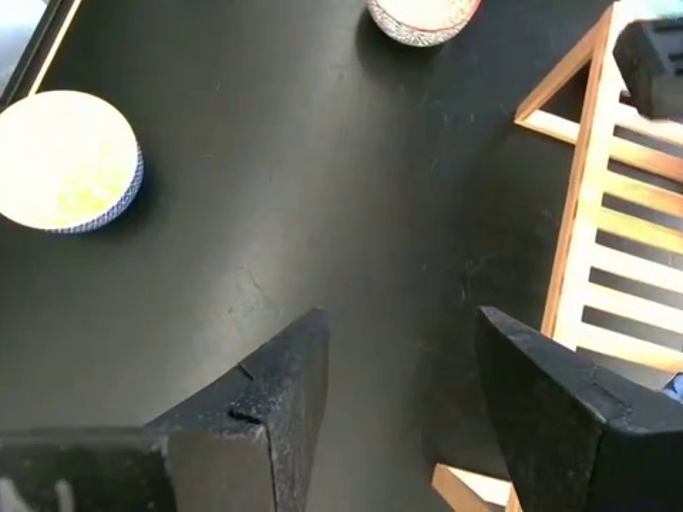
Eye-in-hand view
The depth of the spot at (471, 420) is 43.7 centimetres.
In this image, the depth of the spot at (562, 168) is roughly 49.7 centimetres.
Of the spot at (188, 165) and the spot at (592, 249), the more distant from the viewpoint is the spot at (188, 165).
